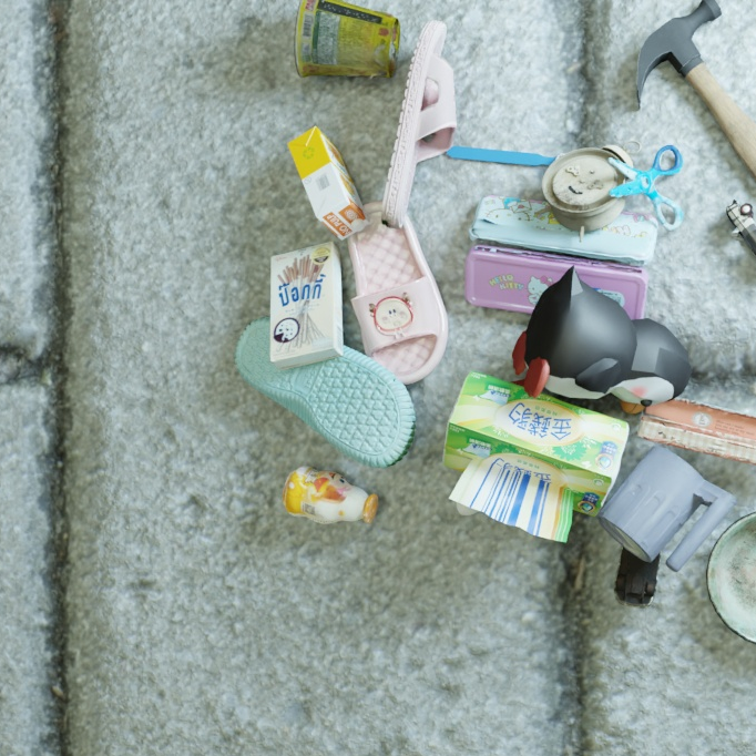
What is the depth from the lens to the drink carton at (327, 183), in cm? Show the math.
Edges: (306, 131), (349, 236)
Real size parallel to the image plane ≈ 13.3 cm
Size in pixels = √((349 - 306)² + (236 - 131)²) = 113 px
Focal length ≈ 1020 px
Depth = focal length × real size / size in pixels = 1020 × 13.3 / 113 = 120.1 cm
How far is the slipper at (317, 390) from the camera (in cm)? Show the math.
Edges: (247, 326), (409, 446)
Real size parallel to the image plane ≈ 24.1 cm
Size in pixels = √((409 - 247)² + (446 - 326)²) = 202 px
Depth = focal length × real size / size in pixels = 1020 × 24.1 / 202 = 121.7 cm
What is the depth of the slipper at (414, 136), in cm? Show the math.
Edges: (443, 22), (400, 226)
Real size parallel to the image plane ≈ 23.9 cm
Size in pixels = √((443 - 400)² + (226 - 22)²) = 208 px
Depth = focal length × real size / size in pixels = 1020 × 23.9 / 208 = 117.2 cm
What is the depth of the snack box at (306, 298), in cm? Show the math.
Edges: (302, 248), (306, 365)
Real size parallel to the image plane ≈ 13.8 cm
Size in pixels = √((306 - 302)² + (365 - 248)²) = 117 px
Depth = focal length × real size / size in pixels = 1020 × 13.8 / 117 = 120.3 cm
